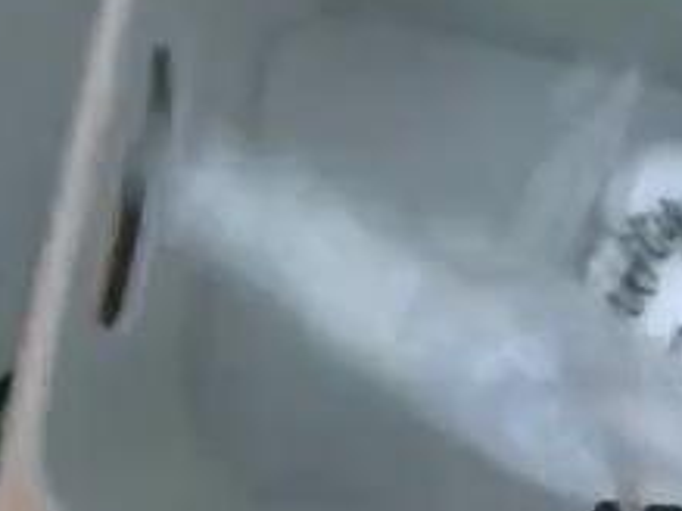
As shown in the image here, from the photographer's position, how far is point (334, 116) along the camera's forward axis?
0.27 metres

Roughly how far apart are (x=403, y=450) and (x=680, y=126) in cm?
10.7

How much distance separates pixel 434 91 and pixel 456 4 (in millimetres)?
25

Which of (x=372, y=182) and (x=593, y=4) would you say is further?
(x=372, y=182)

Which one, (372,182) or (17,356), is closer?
(372,182)

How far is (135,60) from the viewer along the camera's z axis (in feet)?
0.66

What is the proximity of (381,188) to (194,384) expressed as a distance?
0.07 meters

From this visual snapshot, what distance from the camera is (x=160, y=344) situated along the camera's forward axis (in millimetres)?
235

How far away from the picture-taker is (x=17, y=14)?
1162mm

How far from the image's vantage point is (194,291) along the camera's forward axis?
0.25 metres

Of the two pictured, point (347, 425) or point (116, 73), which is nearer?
point (116, 73)

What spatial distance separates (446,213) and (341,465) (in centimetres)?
6.8

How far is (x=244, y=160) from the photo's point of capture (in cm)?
26.1

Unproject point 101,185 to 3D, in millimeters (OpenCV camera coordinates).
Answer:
(-42, -12, 197)

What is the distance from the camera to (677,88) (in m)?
0.25

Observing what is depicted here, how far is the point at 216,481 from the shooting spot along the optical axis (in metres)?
0.25

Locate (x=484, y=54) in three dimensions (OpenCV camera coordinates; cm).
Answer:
(3.7, -5.0, 26.1)

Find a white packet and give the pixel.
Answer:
(487, 356)
